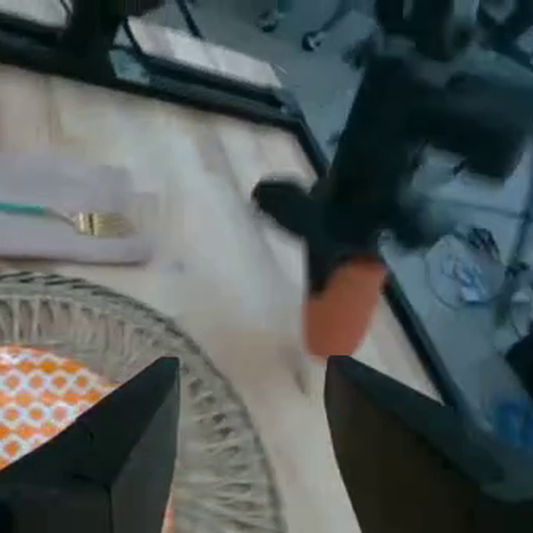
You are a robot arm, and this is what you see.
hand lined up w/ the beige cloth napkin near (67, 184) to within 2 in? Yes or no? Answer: No.
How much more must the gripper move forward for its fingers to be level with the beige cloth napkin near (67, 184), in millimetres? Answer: Approx. 417 mm.
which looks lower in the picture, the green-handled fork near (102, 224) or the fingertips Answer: The fingertips.
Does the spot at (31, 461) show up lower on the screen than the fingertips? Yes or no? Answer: Yes.
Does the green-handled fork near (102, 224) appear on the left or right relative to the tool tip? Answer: Left.
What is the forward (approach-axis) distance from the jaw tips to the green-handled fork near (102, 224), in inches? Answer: Approx. 15.8 in.
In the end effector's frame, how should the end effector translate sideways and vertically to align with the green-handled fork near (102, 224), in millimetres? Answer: 110 mm to the left and 63 mm down.
